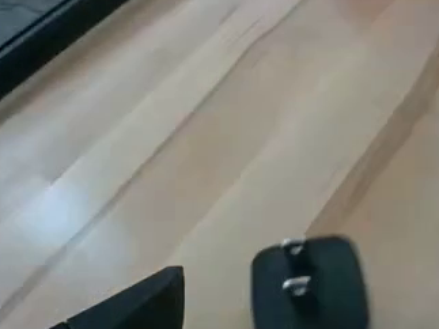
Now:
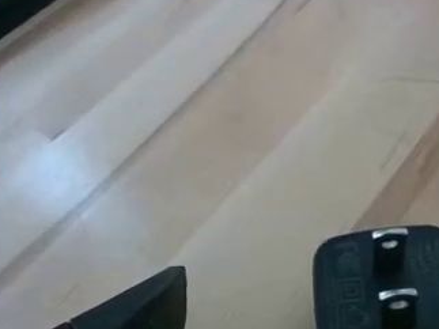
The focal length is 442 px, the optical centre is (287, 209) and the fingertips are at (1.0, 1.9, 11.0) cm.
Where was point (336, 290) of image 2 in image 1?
[267, 286]
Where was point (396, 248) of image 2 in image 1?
[302, 252]
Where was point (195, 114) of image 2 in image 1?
[171, 154]
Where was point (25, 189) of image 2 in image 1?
[29, 226]
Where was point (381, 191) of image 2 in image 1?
[322, 209]
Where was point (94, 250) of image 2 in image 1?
[88, 273]
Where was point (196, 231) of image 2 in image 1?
[175, 251]
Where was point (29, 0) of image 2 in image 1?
[29, 62]
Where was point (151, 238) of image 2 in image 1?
[137, 259]
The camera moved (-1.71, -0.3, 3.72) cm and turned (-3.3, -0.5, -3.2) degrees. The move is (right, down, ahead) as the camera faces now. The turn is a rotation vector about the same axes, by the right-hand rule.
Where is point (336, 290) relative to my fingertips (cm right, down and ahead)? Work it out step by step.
Same point in image 1: (267, 286)
Lens distortion: small
With the camera's turn undone = (267, 286) rotated by (3.3, 0.5, 3.2) degrees = (267, 259)
Disparity in x = 267 - 336 = -69 px
Pixels from centre = 267 - 287 = -20 px
Depth = (focal length * move right - pixels from centre * move ahead) / disparity = (442 * (-1.71) - (-20) * 3.72) / (-69) = (-755.82 - (-74.4)) / (-69) = -681.42 / (-69) = 9.9 cm
Right of the camera = (x - centre x) * depth / focal length = (336 - 287) * 9.9 / 442 = 1.1 cm
Down from the camera = (y - centre y) * depth / focal length = (290 - 209) * 9.9 / 442 = 1.8 cm
Offset = (right, down, depth) - fingertips = (1.1, 1.8, 9.9) - (1.0, 1.9, 11.0) = (0.1, -0.1, -1.1) cm
Between the fingers? yes
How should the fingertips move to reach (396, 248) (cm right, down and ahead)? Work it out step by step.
Same point in image 1: (302, 252)
Lens distortion: small
With the camera's turn undone = (302, 252) rotated by (3.3, 0.5, 3.2) degrees = (304, 227)
Disparity in x = 304 - 396 = -92 px
Pixels from centre = 304 - 287 = 17 px
Depth = (focal length * move right - pixels from centre * move ahead) / disparity = (442 * (-1.71) - 17 * 3.72) / (-92) = (-755.82 - 63.24) / (-92) = -819.06 / (-92) = 8.9 cm
Right of the camera = (x - centre x) * depth / focal length = (396 - 287) * 8.9 / 442 = 2.2 cm
Down from the camera = (y - centre y) * depth / focal length = (248 - 209) * 8.9 / 442 = 0.8 cm
Offset = (right, down, depth) - fingertips = (2.2, 0.8, 8.9) - (1.0, 1.9, 11.0) = (1.2, -1.1, -2.1) cm
Between the fingers? maybe
